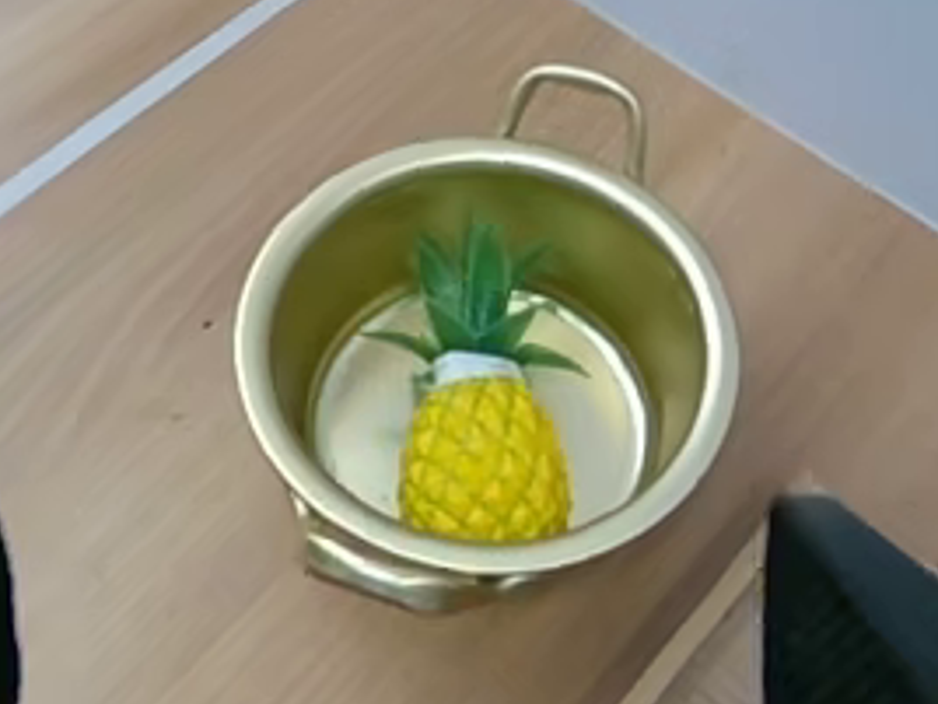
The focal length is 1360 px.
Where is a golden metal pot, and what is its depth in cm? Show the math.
Pixel: (628, 281)
Opposite edges: (263, 448), (701, 252)
Size in pixels = √((701 − 263)² + (448 − 252)²) = 480 px
Real size ≈ 16.3 cm
Depth = focal length × real size ÷ size in pixels = 1360 × 16.3 ÷ 480 = 46.2 cm
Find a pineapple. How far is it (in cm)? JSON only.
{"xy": [481, 464], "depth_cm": 43.3}
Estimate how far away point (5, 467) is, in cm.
48.1
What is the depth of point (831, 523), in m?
0.11
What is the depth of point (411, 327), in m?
0.52
